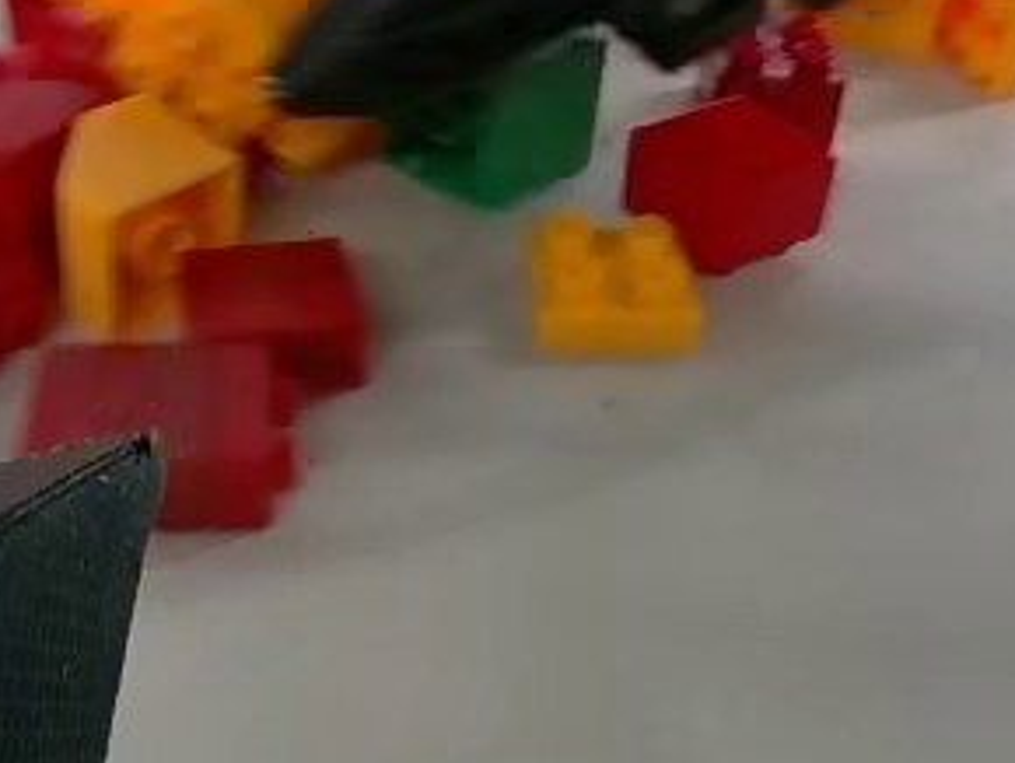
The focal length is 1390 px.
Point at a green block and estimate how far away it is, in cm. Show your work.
Pixel: (512, 138)
Endpoints: (413, 177), (599, 95)
Apparent size = √((599 − 413)² + (177 − 95)²) = 203 px
Actual size ≈ 4.1 cm
Distance = focal length × actual size ÷ apparent size = 1390 × 4.1 ÷ 203 = 28.1 cm
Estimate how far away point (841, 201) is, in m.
0.291
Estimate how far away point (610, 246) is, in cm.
25.1
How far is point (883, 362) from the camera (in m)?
0.247
